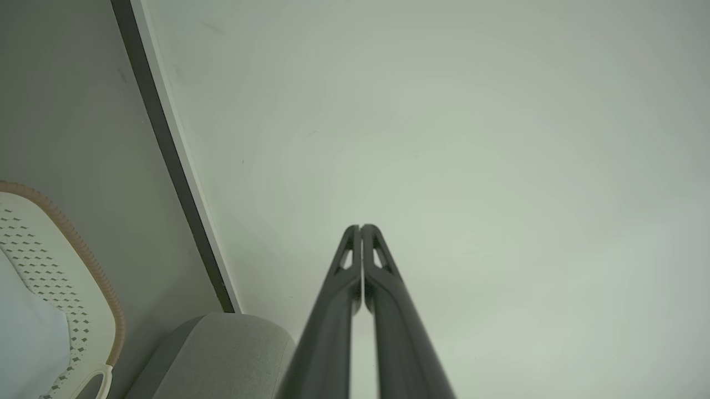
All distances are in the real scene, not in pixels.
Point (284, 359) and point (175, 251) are 16 inches apart.
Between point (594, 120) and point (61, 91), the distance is 40 inches.
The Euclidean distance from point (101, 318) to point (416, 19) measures 28 inches.
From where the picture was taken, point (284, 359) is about 24 inches away.
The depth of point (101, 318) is 15 inches.
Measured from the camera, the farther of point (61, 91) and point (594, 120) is point (594, 120).
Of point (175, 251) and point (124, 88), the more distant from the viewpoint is point (175, 251).
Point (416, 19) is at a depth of 19 inches.
